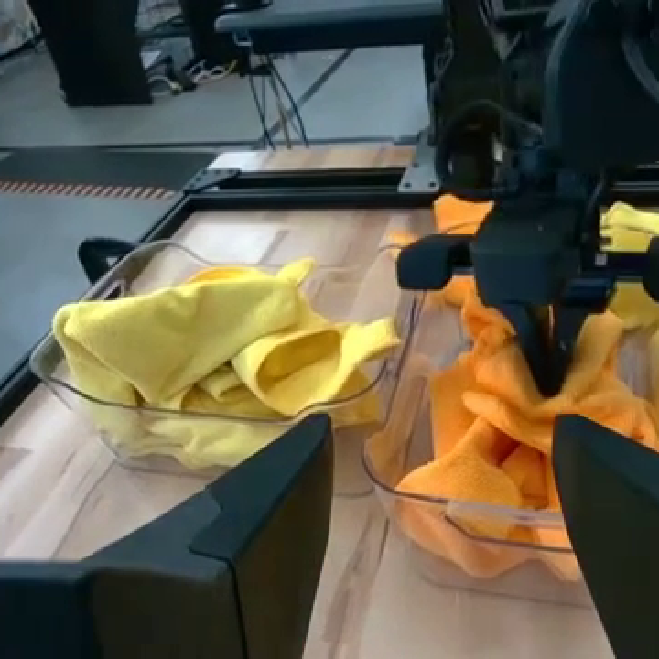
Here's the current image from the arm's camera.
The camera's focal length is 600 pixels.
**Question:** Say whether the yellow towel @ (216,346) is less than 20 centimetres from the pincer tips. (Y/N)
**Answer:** N

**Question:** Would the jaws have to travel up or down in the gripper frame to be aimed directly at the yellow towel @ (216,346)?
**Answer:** down

